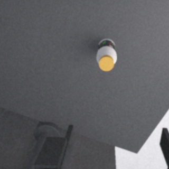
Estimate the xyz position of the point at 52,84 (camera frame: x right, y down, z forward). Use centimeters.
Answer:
(-9.6, 0.1, 53.7)

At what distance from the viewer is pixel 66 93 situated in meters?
0.545

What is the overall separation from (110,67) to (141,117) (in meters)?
0.280

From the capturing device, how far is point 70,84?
0.529m

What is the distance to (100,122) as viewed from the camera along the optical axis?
579 millimetres

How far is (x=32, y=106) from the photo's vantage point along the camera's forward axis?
0.580m

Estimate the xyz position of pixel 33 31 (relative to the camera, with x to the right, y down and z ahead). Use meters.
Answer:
(-0.132, -0.138, 0.472)

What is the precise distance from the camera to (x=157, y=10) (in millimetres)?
411

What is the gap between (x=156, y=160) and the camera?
179.7cm

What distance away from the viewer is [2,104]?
590 millimetres

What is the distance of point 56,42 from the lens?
1.566 ft

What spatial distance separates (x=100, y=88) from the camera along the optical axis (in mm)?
524

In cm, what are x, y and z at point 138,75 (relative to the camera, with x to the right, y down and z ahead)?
(15.5, -2.5, 49.1)
